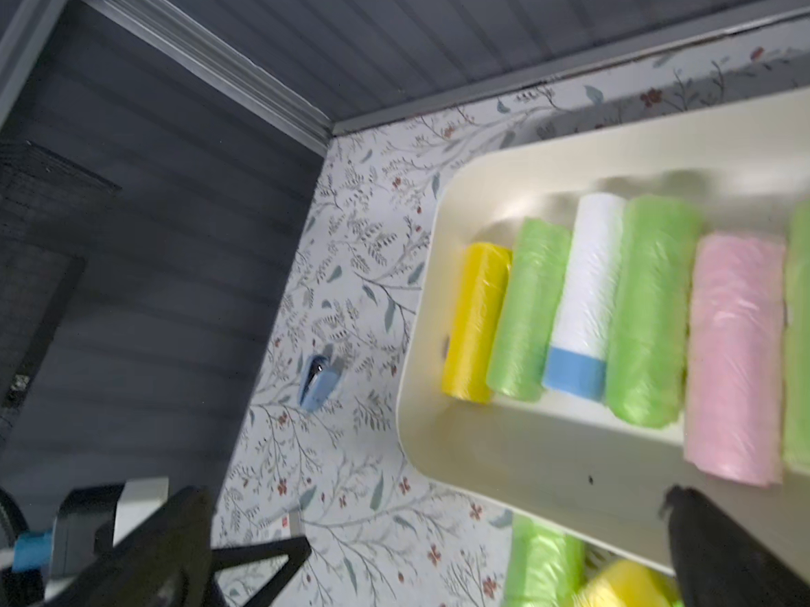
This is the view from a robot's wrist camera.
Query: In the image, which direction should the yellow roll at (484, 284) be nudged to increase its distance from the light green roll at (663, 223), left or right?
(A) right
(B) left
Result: B
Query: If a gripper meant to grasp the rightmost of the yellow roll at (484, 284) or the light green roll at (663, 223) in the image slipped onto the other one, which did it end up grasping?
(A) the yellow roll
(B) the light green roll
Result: A
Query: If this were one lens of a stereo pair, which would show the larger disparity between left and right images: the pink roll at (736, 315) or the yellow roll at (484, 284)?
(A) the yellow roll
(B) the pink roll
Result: B
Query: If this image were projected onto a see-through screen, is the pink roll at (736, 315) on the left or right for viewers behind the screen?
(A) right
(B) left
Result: B
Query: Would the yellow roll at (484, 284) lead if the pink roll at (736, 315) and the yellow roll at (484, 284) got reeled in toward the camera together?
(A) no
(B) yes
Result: A
